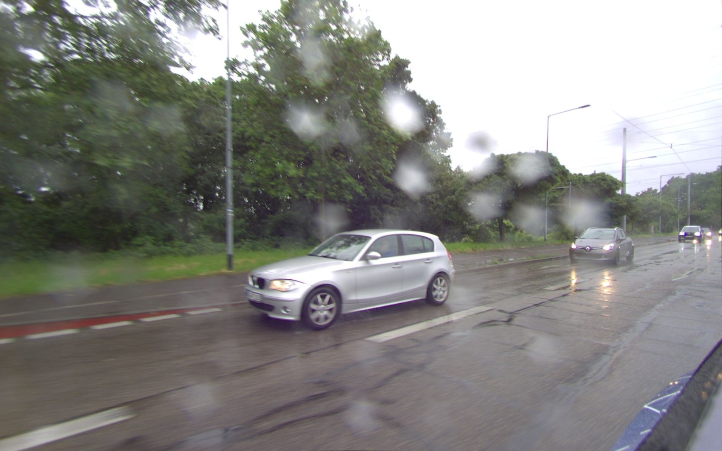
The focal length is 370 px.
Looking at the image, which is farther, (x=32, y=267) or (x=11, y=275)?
(x=32, y=267)

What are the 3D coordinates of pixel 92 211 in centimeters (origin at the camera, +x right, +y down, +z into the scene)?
(-1031, -36, 1460)

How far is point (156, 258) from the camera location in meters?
12.0

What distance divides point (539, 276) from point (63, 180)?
25.5 m

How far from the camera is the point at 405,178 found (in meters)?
23.8

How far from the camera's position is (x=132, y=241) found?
14531 millimetres

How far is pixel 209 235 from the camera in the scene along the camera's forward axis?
1413 cm

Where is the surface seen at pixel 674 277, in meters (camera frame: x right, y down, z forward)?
(9.17, 1.56, 10.75)

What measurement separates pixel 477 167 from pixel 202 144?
15960mm

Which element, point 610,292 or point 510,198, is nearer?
point 610,292

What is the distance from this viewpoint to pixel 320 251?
23.3ft

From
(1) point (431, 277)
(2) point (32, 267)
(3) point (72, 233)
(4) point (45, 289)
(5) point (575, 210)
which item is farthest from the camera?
(5) point (575, 210)

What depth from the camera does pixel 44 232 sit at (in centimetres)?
1382

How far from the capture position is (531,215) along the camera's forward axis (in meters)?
26.3

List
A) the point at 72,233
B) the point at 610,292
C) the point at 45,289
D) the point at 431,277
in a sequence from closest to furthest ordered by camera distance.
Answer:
the point at 431,277
the point at 45,289
the point at 610,292
the point at 72,233

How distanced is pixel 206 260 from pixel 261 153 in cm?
443

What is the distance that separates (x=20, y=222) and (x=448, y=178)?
25290 millimetres

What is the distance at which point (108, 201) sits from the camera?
13.7 metres

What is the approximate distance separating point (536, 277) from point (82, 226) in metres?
15.9

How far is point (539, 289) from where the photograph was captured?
8.61m

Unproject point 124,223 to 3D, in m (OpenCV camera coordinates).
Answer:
(-8.87, 0.07, 14.27)

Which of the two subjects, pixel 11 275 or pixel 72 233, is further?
pixel 72 233

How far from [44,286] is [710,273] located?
17.9 meters
